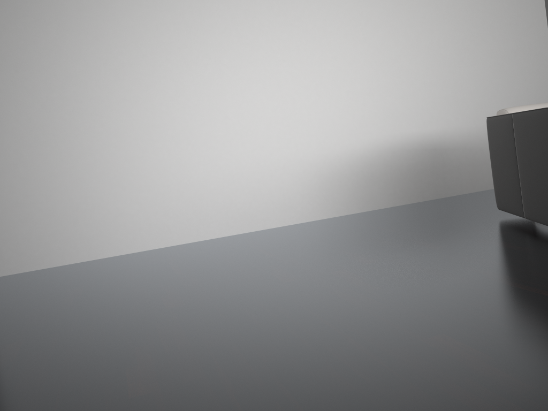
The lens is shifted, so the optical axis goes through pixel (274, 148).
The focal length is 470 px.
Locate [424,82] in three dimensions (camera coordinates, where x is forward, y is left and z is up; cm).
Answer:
(426, -136, 60)

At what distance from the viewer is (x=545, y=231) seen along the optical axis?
8.32 ft

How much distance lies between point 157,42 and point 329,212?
190 cm

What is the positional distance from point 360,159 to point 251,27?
142cm

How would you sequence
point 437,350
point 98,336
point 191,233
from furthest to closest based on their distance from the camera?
point 191,233 → point 98,336 → point 437,350

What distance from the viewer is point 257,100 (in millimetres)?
3716

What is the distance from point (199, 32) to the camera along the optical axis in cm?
358

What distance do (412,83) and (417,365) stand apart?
3312mm

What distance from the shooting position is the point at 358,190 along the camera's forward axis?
3.99 m

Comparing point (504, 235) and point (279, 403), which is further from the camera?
point (504, 235)

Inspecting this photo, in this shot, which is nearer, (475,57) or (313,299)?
(313,299)

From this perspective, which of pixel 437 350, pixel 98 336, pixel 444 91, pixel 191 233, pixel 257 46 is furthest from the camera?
pixel 444 91

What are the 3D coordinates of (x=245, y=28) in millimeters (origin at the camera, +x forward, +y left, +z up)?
(3708, 225, 947)

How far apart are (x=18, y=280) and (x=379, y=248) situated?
2180 millimetres

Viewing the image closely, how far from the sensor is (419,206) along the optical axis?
12.9ft

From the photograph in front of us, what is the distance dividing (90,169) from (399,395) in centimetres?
272

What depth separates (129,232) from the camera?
11.0 ft

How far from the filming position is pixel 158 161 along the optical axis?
11.3ft

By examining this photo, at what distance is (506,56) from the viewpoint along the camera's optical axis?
15.1 feet

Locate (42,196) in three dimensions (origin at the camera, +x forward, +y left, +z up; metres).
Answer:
(3.17, 1.56, -0.32)

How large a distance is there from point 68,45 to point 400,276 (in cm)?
265

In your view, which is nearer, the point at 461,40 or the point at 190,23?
the point at 190,23

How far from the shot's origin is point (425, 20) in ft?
14.1
